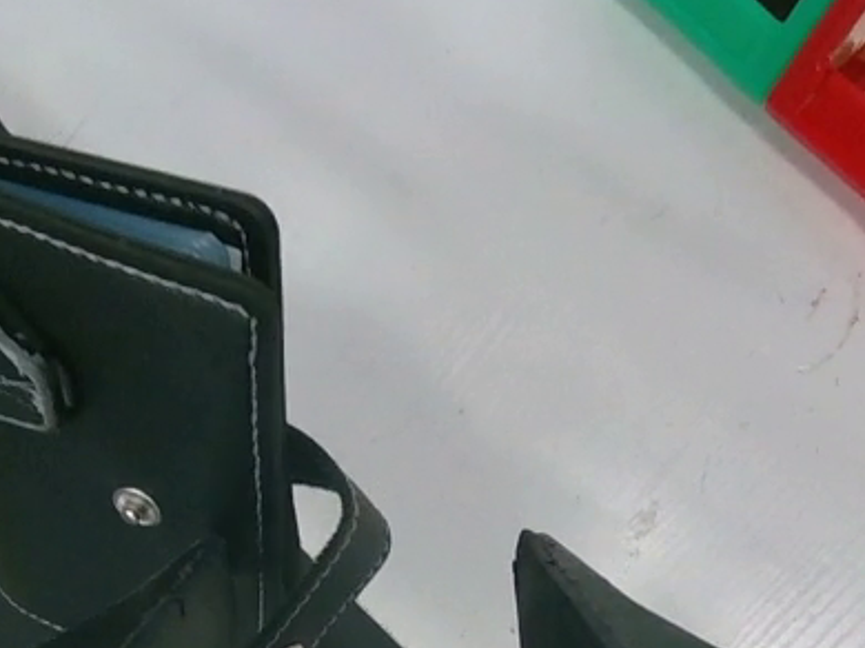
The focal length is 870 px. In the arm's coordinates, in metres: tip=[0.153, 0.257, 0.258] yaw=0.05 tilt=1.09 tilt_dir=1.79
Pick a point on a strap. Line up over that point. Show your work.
Strap: at (360, 547)
Where the gripper would land: (376, 550)
Error right in the image: about -0.003 m
Error up in the image: about 0.001 m
Image right, in the arm's axes = (cos(yaw), sin(yaw)) = (cos(0.05), sin(0.05)) = (0.999, 0.050)
Image up, in the arm's axes = (-sin(yaw), cos(yaw)) = (-0.050, 0.999)
Move = error right * image right + error up * image up = -0.003 * (0.999, 0.050) + 0.001 * (-0.050, 0.999) = (-0.003, 0.001) m
New position = tip + move = (0.153, 0.257) + (-0.003, 0.001) = (0.150, 0.258) m
Distance to move = sqrt((-0.003)^2 + 0.001^2) = 0.003 m
Lined up already (within 0.02 m)? 0.003 < 0.02, so yes
